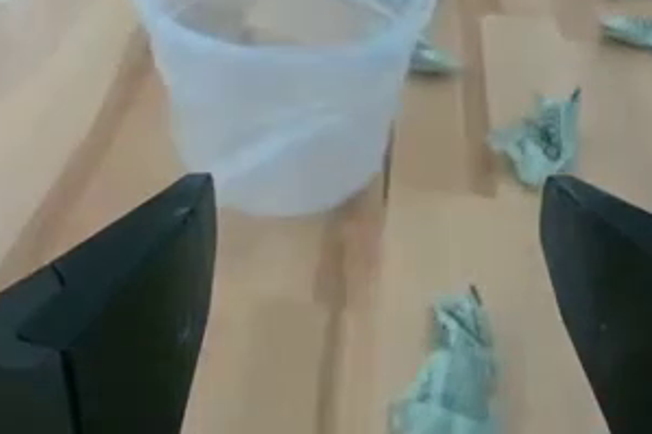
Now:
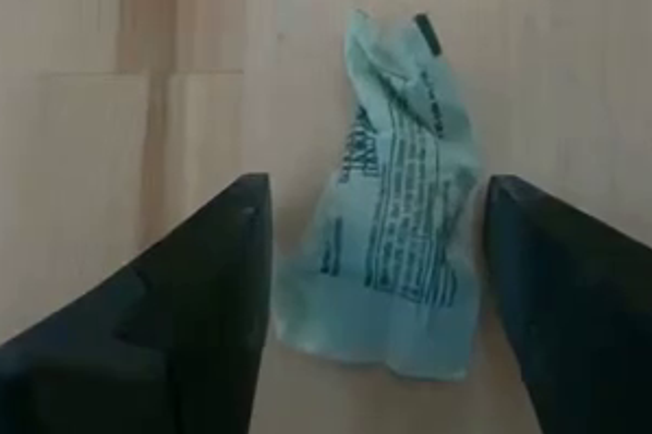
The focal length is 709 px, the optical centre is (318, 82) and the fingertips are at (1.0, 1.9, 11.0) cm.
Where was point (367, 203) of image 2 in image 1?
[444, 364]
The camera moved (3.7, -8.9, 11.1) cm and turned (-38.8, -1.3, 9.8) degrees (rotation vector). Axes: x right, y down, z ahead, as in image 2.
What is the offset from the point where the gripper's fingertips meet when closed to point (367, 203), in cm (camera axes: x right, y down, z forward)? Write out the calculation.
Same point in image 1: (444, 364)
Lens distortion: small
Without the rotation = (444, 364) rotated by (38.8, 1.3, -9.8) degrees = (462, -161)
Shift in y = -161 - 203 = -364 px
Pixels from centre = -161 - 82 = -243 px
Depth = (focal length * move down - pixels from centre * move ahead) / shift = (709 * (-8.9) - (-243) * 11.1) / (-364) = (-6310.1 - (-2697.3)) / (-364) = -3612.8 / (-364) = 9.9 cm
Right of the camera = (x - centre x) * depth / focal length = (367 - 318) * 9.9 / 709 = 0.7 cm
Down from the camera = (y - centre y) * depth / focal length = (203 - 82) * 9.9 / 709 = 1.7 cm
Offset = (right, down, depth) - fingertips = (0.7, 1.7, 9.9) - (1.0, 1.9, 11.0) = (-0.3, -0.2, -1.1) cm
Between the fingers? yes
